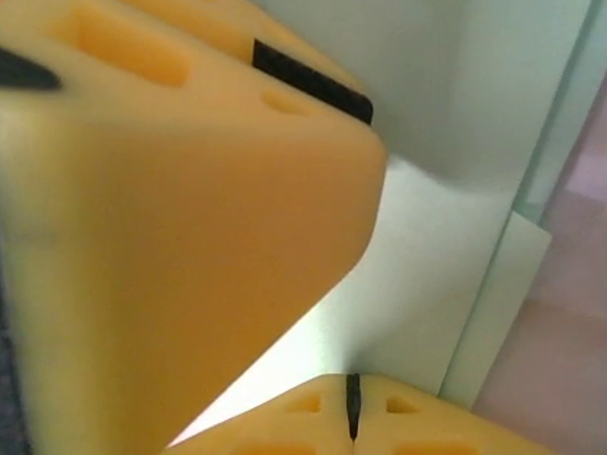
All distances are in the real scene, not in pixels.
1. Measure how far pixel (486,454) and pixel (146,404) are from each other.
0.043 m.
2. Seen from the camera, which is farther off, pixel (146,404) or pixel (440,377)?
Pixel (440,377).
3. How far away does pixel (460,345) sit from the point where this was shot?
0.081 m.
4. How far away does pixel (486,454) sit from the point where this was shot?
0.067 m.
